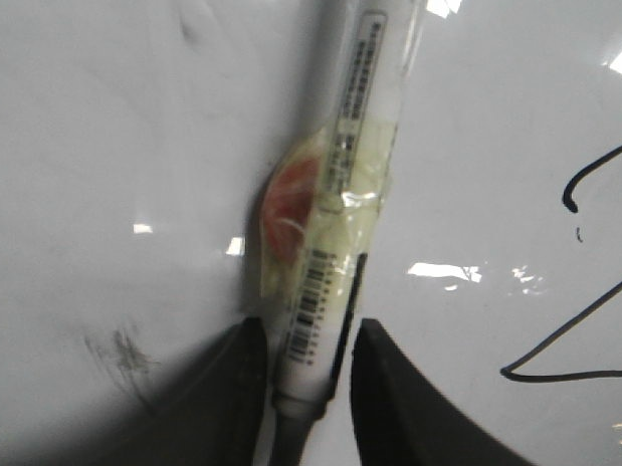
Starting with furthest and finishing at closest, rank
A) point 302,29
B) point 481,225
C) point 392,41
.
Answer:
point 481,225 → point 302,29 → point 392,41

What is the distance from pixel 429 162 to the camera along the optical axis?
0.469 ft

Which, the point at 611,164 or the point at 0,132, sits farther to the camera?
the point at 611,164

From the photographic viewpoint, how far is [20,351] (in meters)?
0.109

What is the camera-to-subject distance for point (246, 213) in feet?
0.405

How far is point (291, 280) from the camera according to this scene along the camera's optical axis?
0.376 feet

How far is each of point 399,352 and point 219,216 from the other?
0.176 feet

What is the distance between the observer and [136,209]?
0.372 ft

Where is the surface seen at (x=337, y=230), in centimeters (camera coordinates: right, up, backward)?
(0.5, 0.1, -10.1)

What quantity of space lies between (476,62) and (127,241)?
109 millimetres

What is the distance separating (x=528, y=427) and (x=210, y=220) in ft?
0.425

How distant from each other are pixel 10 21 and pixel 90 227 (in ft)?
0.146

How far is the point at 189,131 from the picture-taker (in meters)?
0.116

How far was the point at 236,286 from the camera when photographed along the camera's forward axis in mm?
125

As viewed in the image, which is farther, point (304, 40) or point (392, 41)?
point (304, 40)

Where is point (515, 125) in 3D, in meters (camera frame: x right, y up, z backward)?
(0.064, 0.034, -0.153)

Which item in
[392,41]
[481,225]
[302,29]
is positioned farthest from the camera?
[481,225]

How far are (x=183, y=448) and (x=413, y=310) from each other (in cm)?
9.1

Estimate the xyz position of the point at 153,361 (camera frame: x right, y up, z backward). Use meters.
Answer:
(-0.037, -0.030, -0.120)

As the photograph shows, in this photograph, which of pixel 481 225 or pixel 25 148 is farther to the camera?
pixel 481 225

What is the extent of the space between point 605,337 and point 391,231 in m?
0.100

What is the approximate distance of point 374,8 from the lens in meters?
0.101

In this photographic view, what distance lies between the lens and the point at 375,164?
0.100 m
